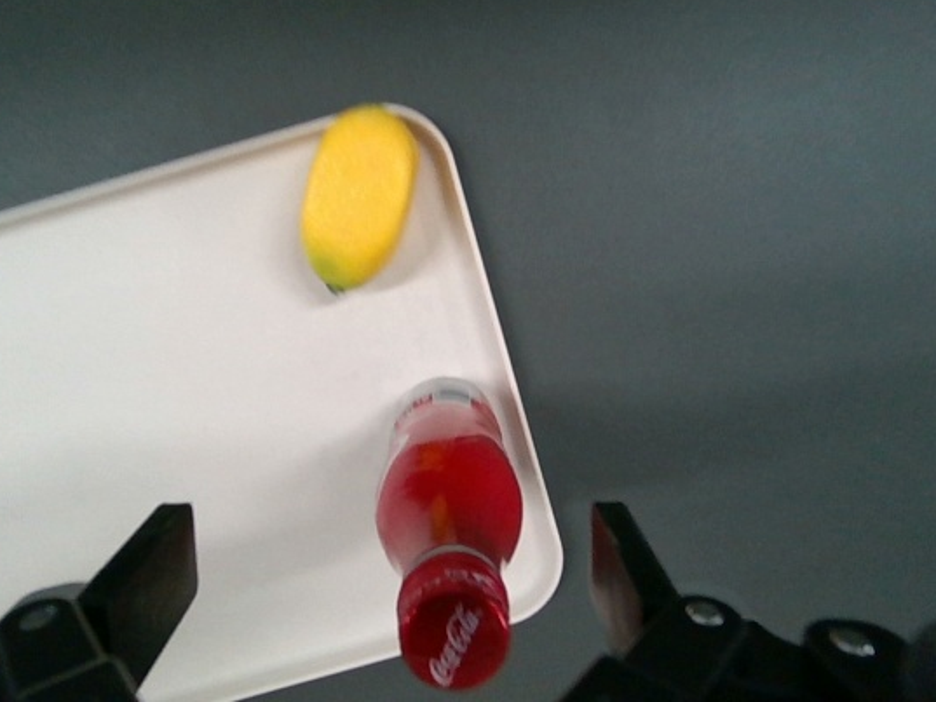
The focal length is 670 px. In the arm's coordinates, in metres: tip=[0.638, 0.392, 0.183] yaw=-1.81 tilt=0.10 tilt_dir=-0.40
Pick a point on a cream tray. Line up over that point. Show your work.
Cream tray: pixel (124, 389)
Going straight down, the gripper lands at: (406, 377)
Offset right in the image ≈ -0.147 m
Offset up in the image ≈ -0.003 m
Image right, in the arm's axes = (cos(yaw), sin(yaw)) = (cos(-1.81), sin(-1.81)) = (-0.237, -0.972)
Image up, in the arm's axes = (-sin(yaw), cos(yaw)) = (0.972, -0.237)
Move = offset right × image right + offset up × image up = -0.147 × (-0.237, -0.972) + (-0.003) × (0.972, -0.237) = (0.032, 0.144) m
Target = tip + move = (0.638, 0.392) + (0.032, 0.144) = (0.670, 0.536) m
Distance to move = √(0.032² + 0.144²) = 0.148 m
Lined up before moving (within 0.02 m)? 0.148 ≥ 0.02, so no
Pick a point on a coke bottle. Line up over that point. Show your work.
Coke bottle: pixel (452, 546)
Going straight down, the gripper lands at: (406, 377)
Offset right in the image ≈ 0.017 m
Offset up in the image ≈ -0.026 m
Image right, in the arm's axes = (cos(yaw), sin(yaw)) = (cos(-1.81), sin(-1.81)) = (-0.237, -0.972)
Image up, in the arm's axes = (-sin(yaw), cos(yaw)) = (0.972, -0.237)
Move = offset right × image right + offset up × image up = 0.017 × (-0.237, -0.972) + (-0.026) × (0.972, -0.237) = (-0.029, -0.010) m
Target = tip + move = (0.638, 0.392) + (-0.029, -0.010) = (0.609, 0.382) m
Distance to move = √((-0.029)² + (-0.010)²) = 0.031 m
Lined up before moving (within 0.02 m)? 0.031 ≥ 0.02, so no
